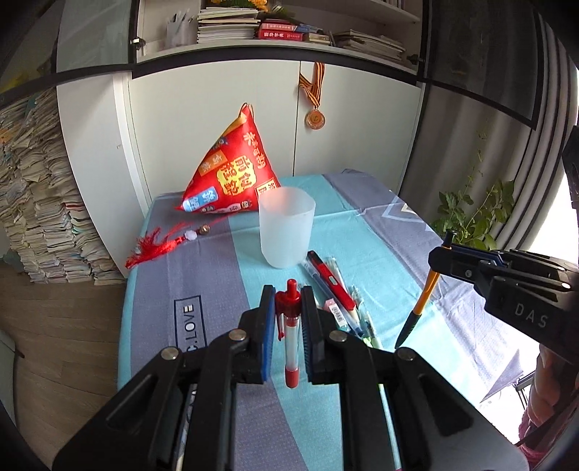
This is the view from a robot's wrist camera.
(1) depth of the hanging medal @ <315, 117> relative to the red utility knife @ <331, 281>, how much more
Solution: 34.3 centimeters
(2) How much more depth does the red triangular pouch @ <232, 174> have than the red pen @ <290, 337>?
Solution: 21.1 centimeters
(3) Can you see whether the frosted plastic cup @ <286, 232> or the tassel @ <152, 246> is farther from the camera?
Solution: the tassel
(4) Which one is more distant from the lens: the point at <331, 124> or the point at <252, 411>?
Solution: the point at <331, 124>
